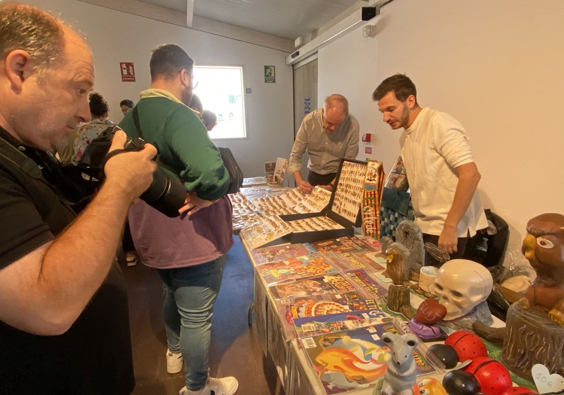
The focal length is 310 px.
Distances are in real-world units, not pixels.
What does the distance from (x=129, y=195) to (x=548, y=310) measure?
0.91m

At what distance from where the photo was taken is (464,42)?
1.96 metres

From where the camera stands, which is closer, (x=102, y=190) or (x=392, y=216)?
(x=102, y=190)

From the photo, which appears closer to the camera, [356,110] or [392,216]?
[392,216]

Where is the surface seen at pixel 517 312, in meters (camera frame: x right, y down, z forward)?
(0.51, 0.25, 0.67)

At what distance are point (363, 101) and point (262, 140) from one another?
2.55 meters

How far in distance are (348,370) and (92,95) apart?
291 cm

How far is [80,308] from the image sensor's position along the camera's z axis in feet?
1.56

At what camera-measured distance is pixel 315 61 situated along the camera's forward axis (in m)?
4.41

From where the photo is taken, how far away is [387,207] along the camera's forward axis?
71.9 inches

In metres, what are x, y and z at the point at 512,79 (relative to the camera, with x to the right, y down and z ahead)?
(1.24, -0.64, 1.67)

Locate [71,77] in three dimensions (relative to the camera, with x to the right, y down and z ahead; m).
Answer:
(-0.38, -0.22, 0.57)

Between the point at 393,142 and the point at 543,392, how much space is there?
93.7 inches

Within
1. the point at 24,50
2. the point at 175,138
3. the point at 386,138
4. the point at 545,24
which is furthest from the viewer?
the point at 386,138

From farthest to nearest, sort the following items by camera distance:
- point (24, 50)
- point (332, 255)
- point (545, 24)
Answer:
1. point (545, 24)
2. point (332, 255)
3. point (24, 50)

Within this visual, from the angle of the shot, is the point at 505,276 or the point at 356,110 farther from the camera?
the point at 356,110

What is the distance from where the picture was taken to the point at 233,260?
10.2 feet

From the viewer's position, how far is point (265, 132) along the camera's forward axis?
538 cm

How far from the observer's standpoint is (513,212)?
1765 mm

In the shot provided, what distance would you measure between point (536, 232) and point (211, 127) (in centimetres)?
203

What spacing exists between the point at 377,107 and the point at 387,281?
2291 mm

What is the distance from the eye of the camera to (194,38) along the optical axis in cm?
473

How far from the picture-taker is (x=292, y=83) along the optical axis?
210 inches
